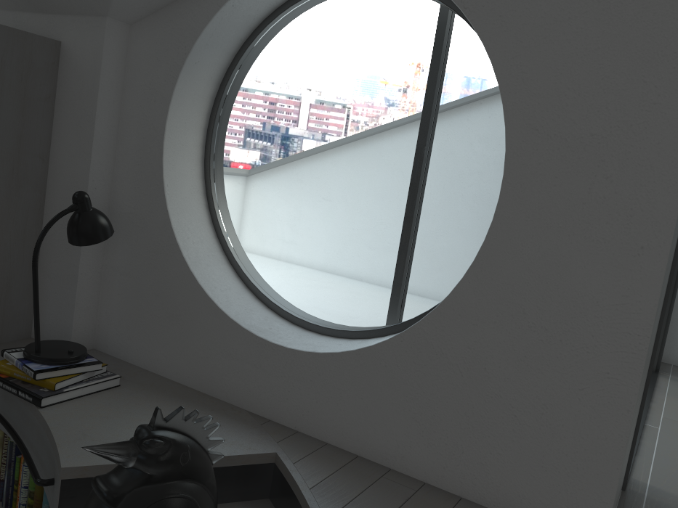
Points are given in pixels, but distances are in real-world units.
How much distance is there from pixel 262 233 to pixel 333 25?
14.4 metres

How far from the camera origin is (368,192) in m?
22.7

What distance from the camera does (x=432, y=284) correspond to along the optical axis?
129 ft

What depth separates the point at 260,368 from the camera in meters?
2.54

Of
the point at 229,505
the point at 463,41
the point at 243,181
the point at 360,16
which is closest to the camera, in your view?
the point at 229,505

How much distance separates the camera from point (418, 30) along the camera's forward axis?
32497 millimetres

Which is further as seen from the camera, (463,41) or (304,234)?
(463,41)

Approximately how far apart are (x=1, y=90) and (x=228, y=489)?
184cm

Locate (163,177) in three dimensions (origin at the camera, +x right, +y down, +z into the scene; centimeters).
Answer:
(-75, -33, 275)

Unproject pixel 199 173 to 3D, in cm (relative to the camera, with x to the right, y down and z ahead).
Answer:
(-64, -37, 294)

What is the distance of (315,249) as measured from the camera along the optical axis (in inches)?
902

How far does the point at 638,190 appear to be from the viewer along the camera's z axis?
6.05 ft

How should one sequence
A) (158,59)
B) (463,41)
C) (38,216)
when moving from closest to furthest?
(158,59), (38,216), (463,41)

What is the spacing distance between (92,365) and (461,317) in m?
1.44

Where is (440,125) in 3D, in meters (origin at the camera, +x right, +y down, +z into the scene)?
(6.14, -7.79, 38.72)

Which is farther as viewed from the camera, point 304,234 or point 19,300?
point 304,234

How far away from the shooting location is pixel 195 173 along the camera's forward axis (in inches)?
115

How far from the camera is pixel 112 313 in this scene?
2.93 meters

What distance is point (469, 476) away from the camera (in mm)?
2136

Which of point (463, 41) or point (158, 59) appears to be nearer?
point (158, 59)

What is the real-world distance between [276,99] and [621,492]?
104 ft

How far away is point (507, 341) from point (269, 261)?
2090 centimetres

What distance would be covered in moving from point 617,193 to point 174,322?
1.81 metres
